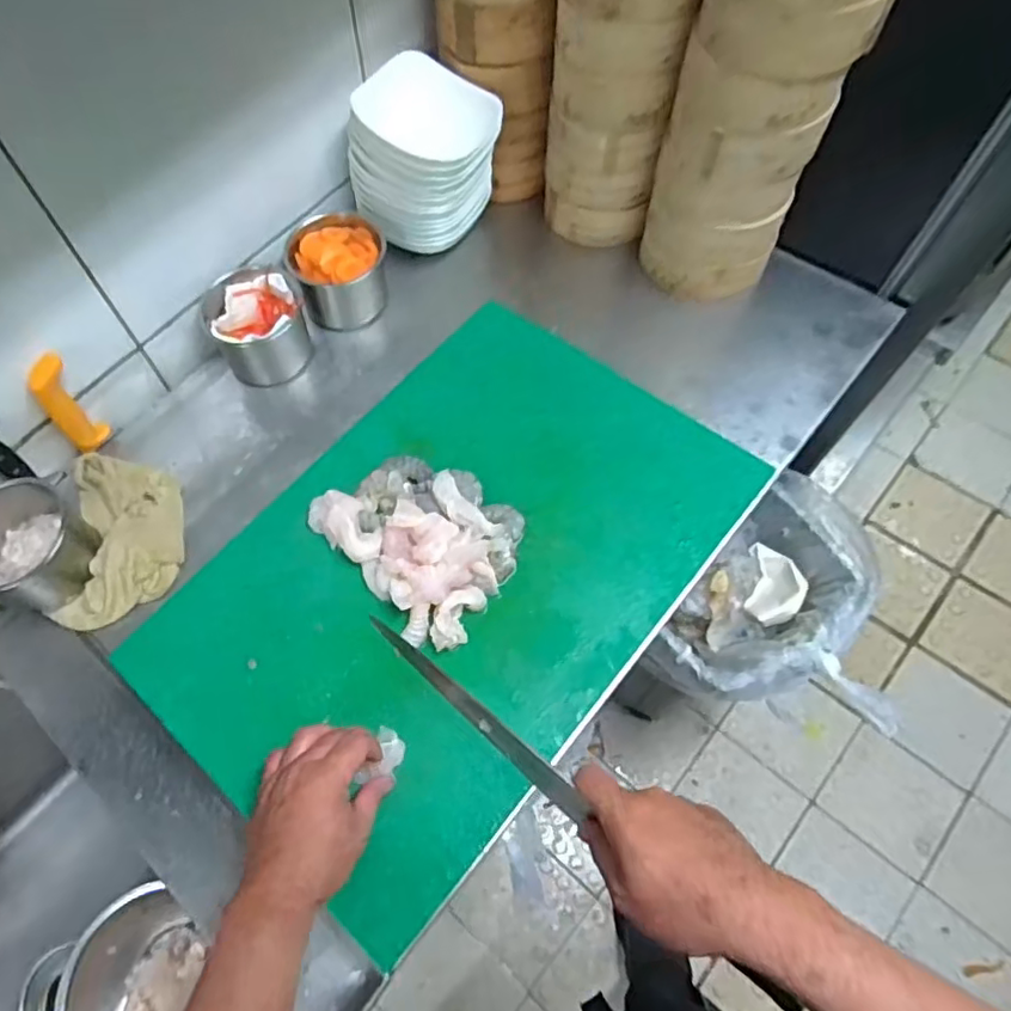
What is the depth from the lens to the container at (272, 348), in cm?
87.8
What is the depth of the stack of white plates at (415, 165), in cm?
88.3
